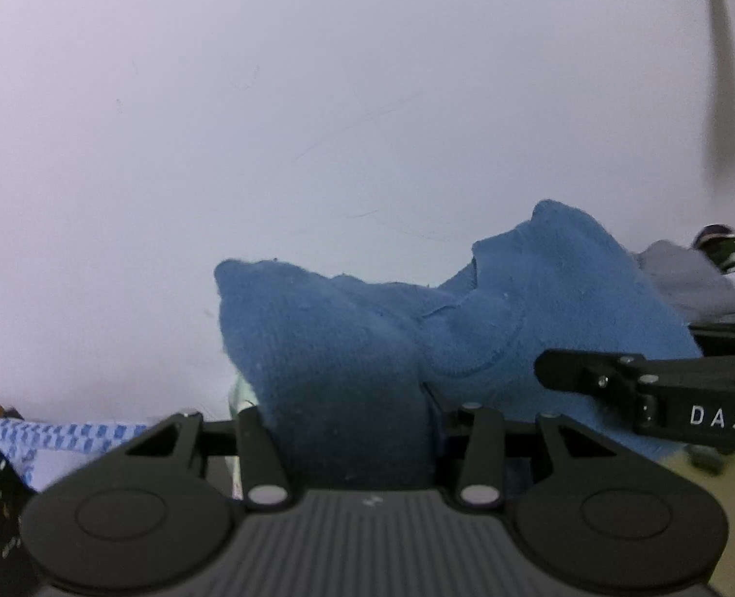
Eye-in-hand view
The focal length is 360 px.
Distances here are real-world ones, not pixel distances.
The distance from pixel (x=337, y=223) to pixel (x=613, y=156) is 0.382 m.
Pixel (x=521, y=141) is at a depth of 0.354 m.
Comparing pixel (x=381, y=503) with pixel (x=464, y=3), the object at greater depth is pixel (x=464, y=3).
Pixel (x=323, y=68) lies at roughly 0.279 m from the camera.
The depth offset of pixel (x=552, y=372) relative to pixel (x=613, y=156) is -0.237 m.
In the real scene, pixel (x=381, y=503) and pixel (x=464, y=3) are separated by 0.393 m, point to point.
